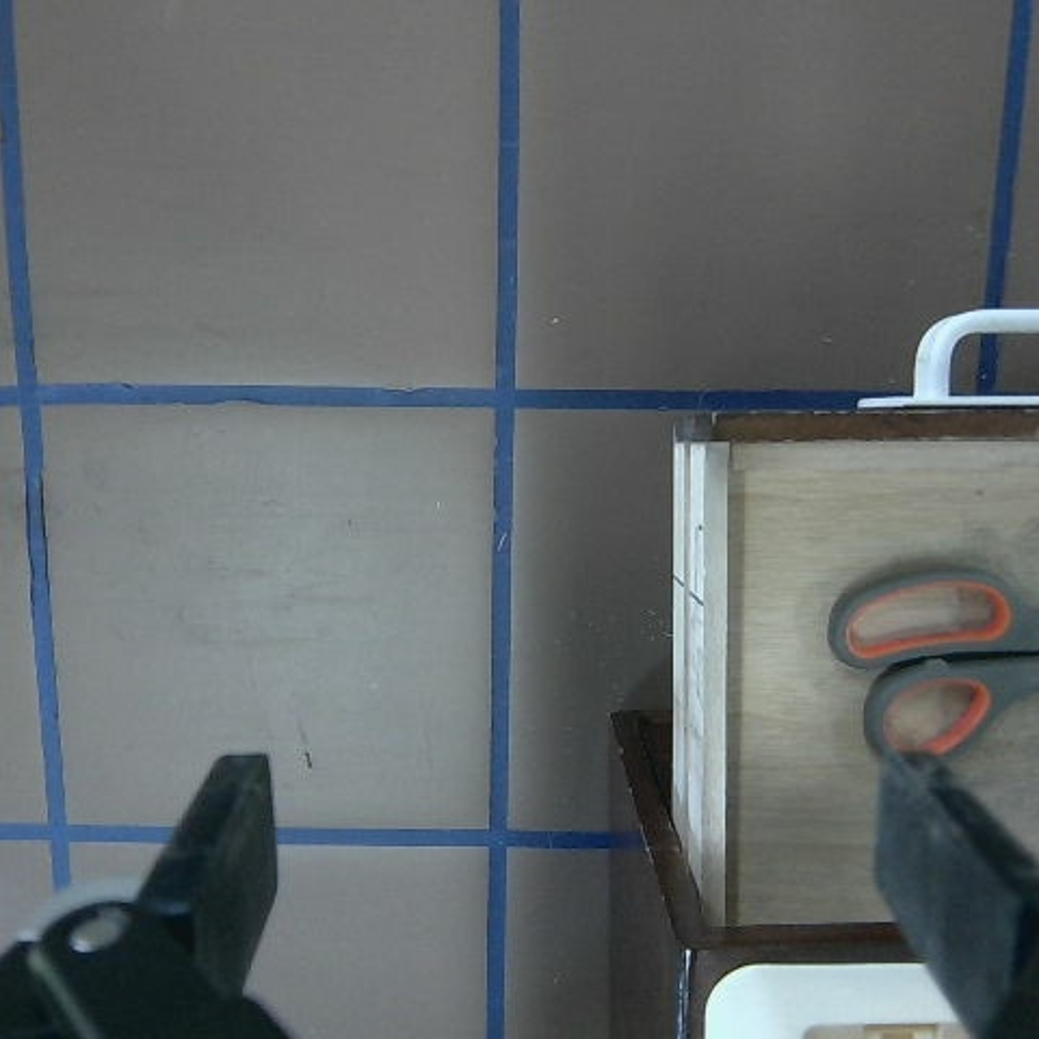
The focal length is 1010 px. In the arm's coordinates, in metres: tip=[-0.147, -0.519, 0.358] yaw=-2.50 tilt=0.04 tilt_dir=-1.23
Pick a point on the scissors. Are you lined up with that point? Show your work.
Scissors: at (964, 648)
Where the gripper would land: (532, 476)
Gap right in the image ≈ 0.163 m
Gap up in the image ≈ -0.051 m
Image right, in the arm's axes = (cos(yaw), sin(yaw)) = (cos(-2.50), sin(-2.50)) = (-0.801, -0.598)
Image up, in the arm's axes = (-sin(yaw), cos(yaw)) = (0.598, -0.801)
Move = gap right · image right + gap up · image up = 0.163 · (-0.801, -0.598) + (-0.051) · (0.598, -0.801) = (-0.161, -0.057) m
Goal = tip + move = (-0.147, -0.519) + (-0.161, -0.057) = (-0.308, -0.576) m
Distance to move = √((-0.161)² + (-0.057)²) = 0.171 m
Lined up (within 0.02 m)? 0.171 ≥ 0.02, so no
